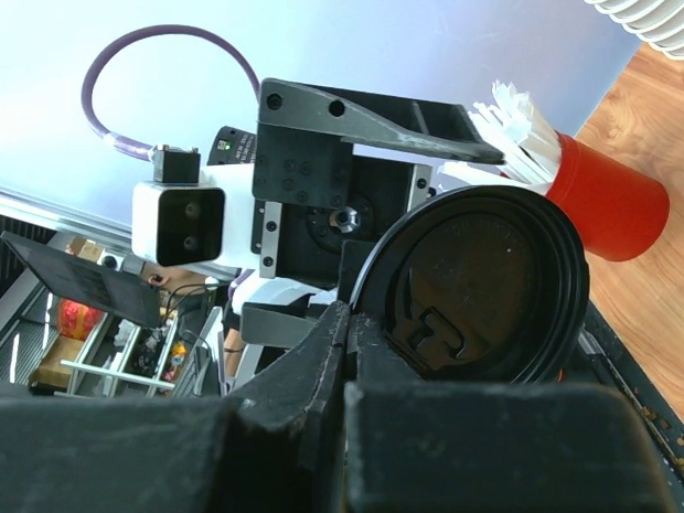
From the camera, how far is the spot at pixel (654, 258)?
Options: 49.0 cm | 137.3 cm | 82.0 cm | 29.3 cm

49.0 cm

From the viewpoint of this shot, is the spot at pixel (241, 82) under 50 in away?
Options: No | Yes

Yes

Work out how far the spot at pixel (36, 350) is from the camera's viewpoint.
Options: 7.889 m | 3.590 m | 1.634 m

3.590 m

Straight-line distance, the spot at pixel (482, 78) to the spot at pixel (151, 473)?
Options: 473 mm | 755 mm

755 mm

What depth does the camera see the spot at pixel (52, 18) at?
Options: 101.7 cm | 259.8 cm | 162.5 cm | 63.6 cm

63.6 cm

